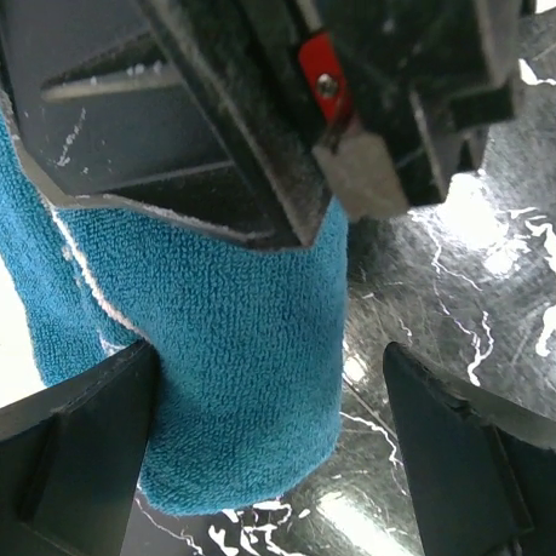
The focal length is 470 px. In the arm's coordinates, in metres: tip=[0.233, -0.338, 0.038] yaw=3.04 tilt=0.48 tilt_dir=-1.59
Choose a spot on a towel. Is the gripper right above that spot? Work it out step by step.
Towel: at (242, 324)
Spot straight below the gripper: (271, 356)
Offset right in the picture ≈ -0.006 m
Offset up in the picture ≈ 0.022 m
Picture right, in the arm's axes = (cos(yaw), sin(yaw)) = (cos(3.04), sin(3.04)) = (-0.995, 0.101)
Picture up, in the arm's axes = (-sin(yaw), cos(yaw)) = (-0.101, -0.995)
Move = offset right × picture right + offset up × picture up = -0.006 × (-0.995, 0.101) + 0.022 × (-0.101, -0.995) = (0.004, -0.022) m
Goal = tip + move = (0.233, -0.338) + (0.004, -0.022) = (0.237, -0.360) m
Length of the move = √(0.004² + (-0.022)²) = 0.022 m
Lined up (within 0.02 m)? 0.022 ≥ 0.02, so no
